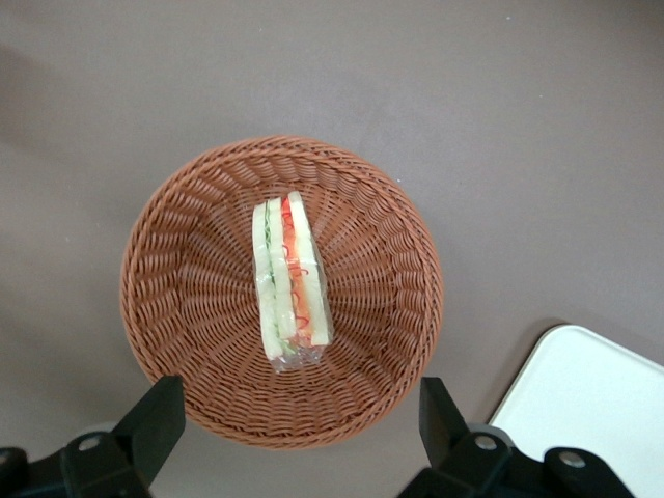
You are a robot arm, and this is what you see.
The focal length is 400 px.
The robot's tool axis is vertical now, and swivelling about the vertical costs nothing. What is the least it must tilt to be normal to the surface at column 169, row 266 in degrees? 61
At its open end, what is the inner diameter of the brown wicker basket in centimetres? 27.3
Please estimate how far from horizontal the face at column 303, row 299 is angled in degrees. 44
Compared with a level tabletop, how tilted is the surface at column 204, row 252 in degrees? 6
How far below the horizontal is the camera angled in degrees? 82
